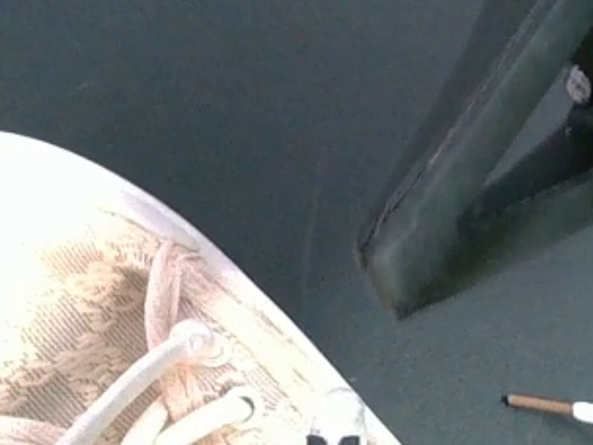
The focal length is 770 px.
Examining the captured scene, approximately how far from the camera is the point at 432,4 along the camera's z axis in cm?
31.7

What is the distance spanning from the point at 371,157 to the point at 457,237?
0.515 feet

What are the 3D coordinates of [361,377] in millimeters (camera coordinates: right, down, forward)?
(19, 45, 222)

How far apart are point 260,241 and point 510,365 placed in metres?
0.087

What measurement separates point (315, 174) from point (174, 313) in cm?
10.2

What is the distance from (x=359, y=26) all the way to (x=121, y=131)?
0.108m

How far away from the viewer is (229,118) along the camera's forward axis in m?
0.260

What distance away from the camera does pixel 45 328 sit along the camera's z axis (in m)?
0.171

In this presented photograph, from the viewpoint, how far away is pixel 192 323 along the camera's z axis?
0.542 feet

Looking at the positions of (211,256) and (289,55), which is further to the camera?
(289,55)

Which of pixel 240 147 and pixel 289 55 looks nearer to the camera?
pixel 240 147

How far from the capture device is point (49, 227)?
17.1 centimetres

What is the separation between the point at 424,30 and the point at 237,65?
0.274 feet

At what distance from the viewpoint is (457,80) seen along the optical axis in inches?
4.17

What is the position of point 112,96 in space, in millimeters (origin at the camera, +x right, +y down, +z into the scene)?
(-60, -41, 252)

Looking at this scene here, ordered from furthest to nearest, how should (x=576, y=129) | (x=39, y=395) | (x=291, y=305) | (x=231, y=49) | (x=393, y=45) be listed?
1. (x=393, y=45)
2. (x=231, y=49)
3. (x=291, y=305)
4. (x=39, y=395)
5. (x=576, y=129)

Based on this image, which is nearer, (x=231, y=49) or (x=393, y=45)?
(x=231, y=49)

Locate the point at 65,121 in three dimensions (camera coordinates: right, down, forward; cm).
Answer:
(-7.2, -3.1, 24.2)

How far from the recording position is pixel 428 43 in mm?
304

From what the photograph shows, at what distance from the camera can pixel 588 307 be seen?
25.5 cm

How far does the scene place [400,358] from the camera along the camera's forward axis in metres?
0.228

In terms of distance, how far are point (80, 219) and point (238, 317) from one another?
0.041 metres

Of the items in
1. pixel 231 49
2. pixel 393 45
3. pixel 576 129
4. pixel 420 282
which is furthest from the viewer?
pixel 393 45
